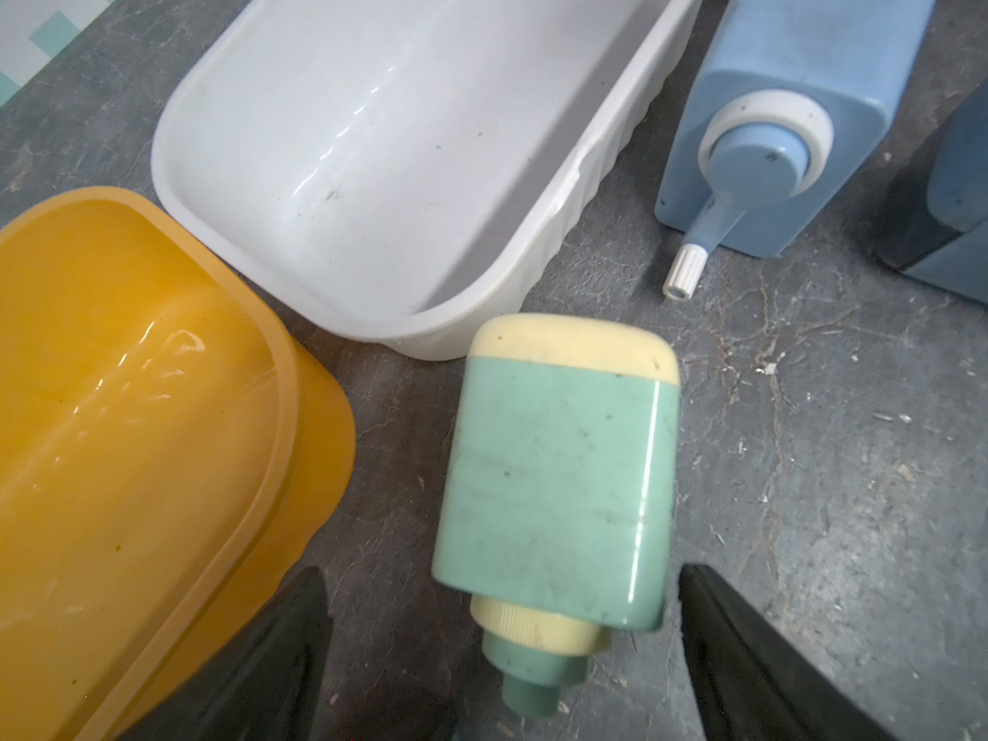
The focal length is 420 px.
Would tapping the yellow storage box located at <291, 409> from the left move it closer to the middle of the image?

yes

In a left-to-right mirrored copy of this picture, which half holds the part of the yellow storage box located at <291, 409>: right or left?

right

